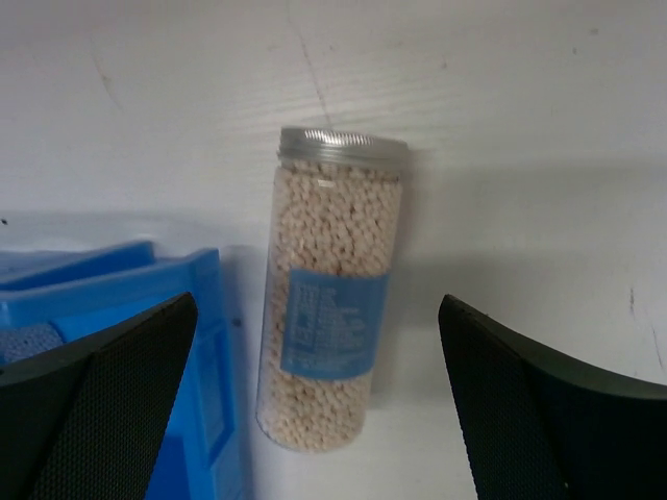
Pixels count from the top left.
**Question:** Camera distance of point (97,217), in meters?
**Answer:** roughly 0.254 meters

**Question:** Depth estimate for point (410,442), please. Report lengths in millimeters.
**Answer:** roughly 246 millimeters

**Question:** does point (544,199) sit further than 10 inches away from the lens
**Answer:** no

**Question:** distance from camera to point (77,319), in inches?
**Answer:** roughly 10.8 inches

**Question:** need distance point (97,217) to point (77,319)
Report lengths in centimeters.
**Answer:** roughly 7.4 centimeters

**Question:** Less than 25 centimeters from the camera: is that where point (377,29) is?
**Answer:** yes

